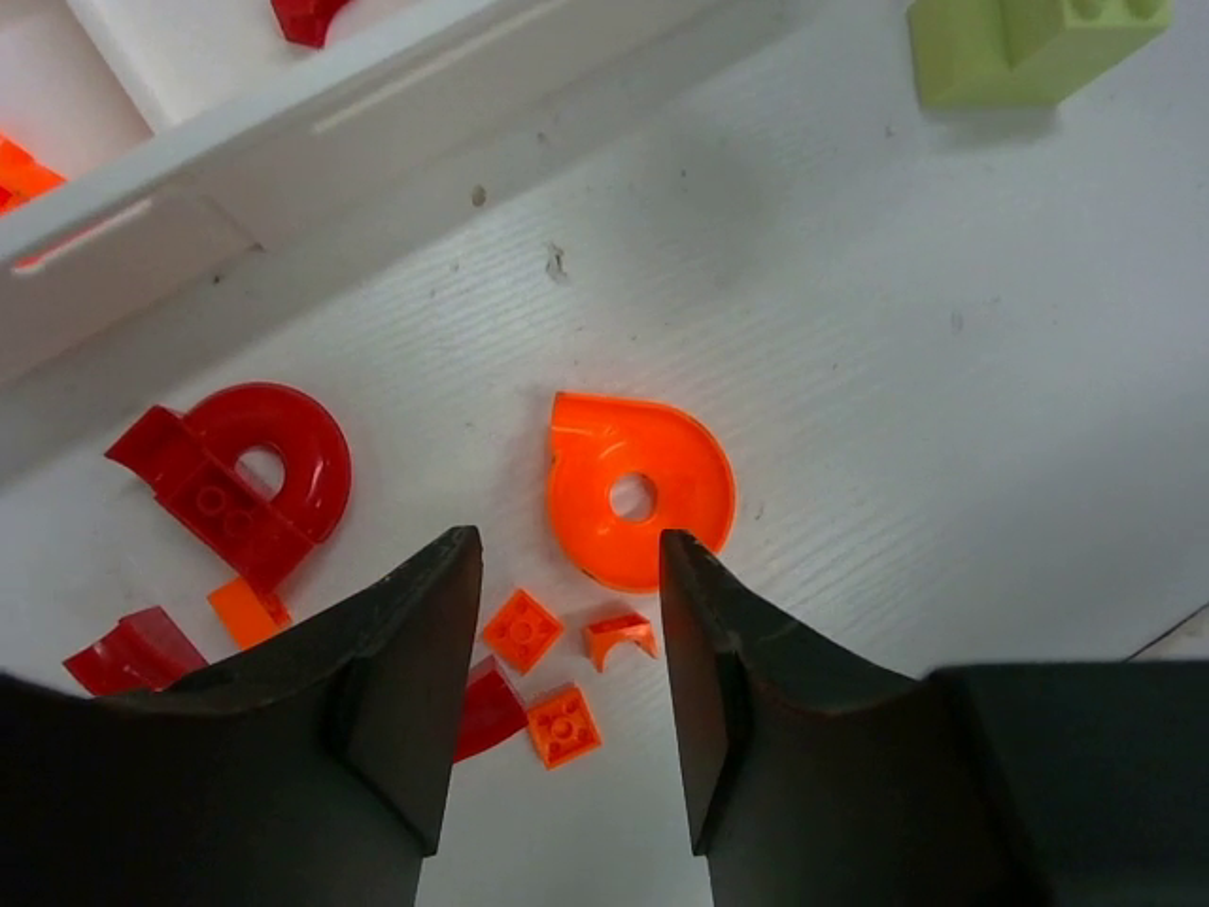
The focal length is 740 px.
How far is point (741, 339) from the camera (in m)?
0.208
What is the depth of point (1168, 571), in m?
0.227
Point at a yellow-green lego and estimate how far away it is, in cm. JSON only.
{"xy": [985, 51], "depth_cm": 20.8}
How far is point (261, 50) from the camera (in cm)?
18.7
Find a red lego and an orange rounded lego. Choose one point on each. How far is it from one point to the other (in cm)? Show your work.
Red lego: pixel (186, 454), depth ≈ 16.9 cm
Orange rounded lego: pixel (607, 439), depth ≈ 18.4 cm
Gap across the image ≈ 9.7 cm
Depth gap = 18.4 - 16.9 = 1.5 cm
Straight-line distance = √(gap across the image² + depth gap²) = √(9.7² + 1.5²) = 9.8 cm
